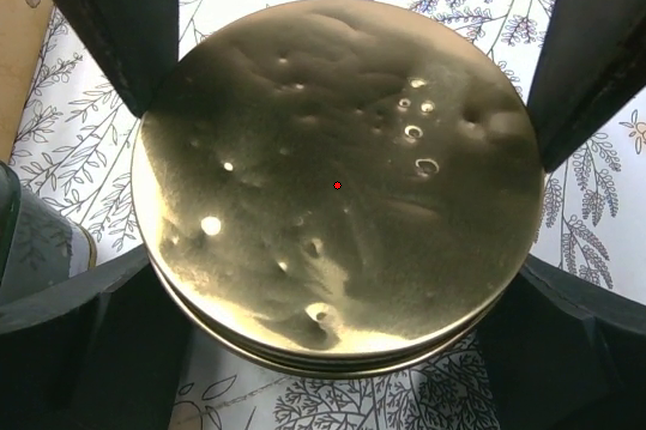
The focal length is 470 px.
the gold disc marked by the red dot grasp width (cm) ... 7.4
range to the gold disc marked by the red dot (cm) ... 8.9
